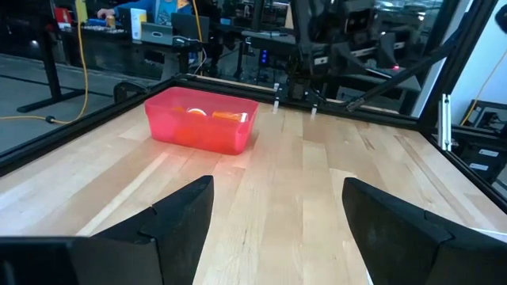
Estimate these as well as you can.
gripper approach offset of the red bin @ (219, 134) - 306 millimeters
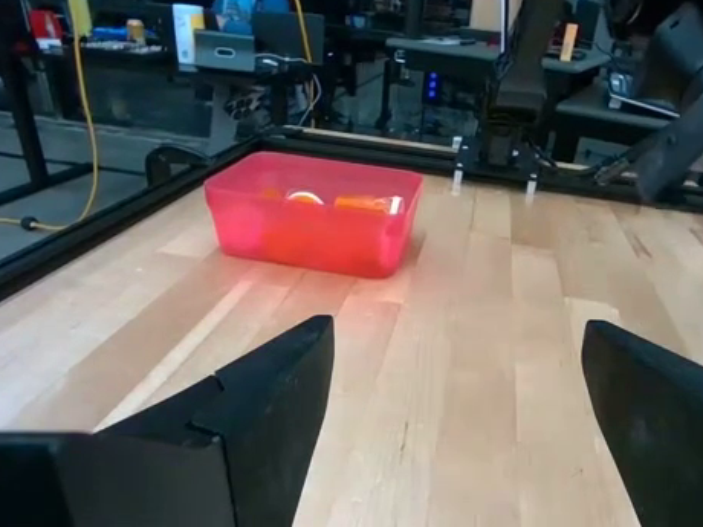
gripper approach offset of the red bin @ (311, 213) - 306 millimeters
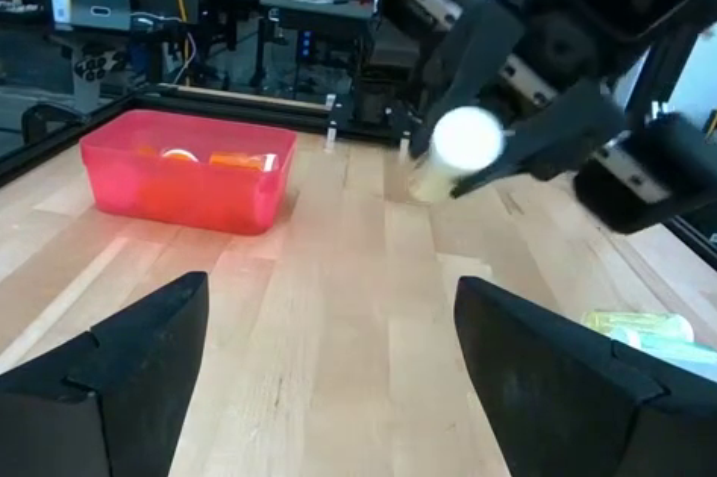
gripper approach offset of the red bin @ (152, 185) - 315 millimeters
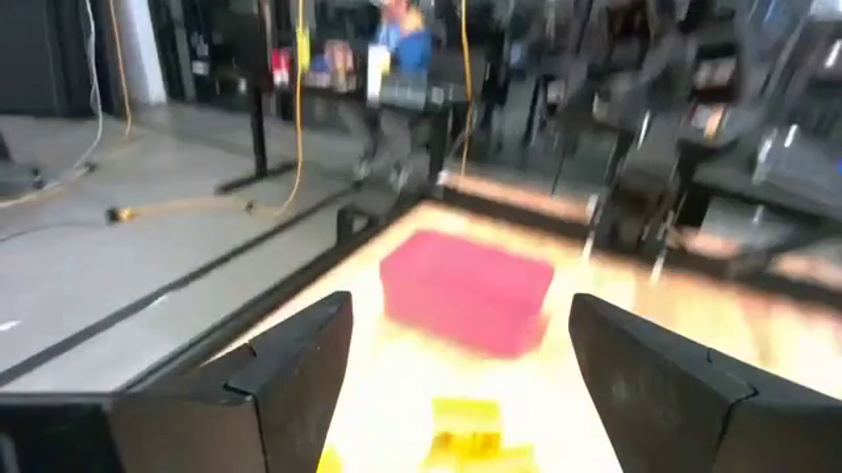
gripper approach offset of the pink bin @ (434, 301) - 311 millimeters
